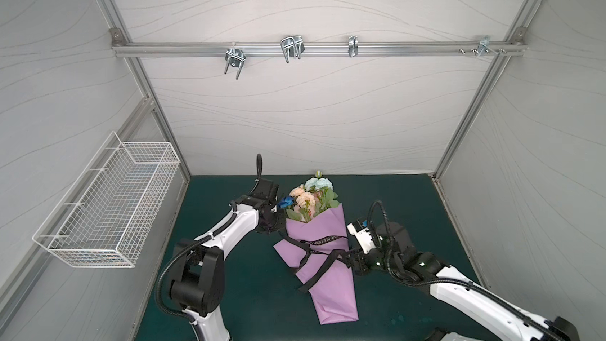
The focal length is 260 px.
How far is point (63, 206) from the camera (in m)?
0.615
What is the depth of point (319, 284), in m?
0.854
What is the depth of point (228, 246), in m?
0.548
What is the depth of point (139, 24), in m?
0.798
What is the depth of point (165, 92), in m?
0.946
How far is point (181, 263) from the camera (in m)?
0.485
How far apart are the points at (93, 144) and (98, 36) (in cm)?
31.3
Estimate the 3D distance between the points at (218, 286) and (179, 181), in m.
0.872
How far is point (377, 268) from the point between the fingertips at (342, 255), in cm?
13.5
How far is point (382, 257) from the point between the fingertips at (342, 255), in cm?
15.3
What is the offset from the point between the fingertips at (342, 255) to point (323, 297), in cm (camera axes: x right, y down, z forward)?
-5.3, 14.8, 5.9
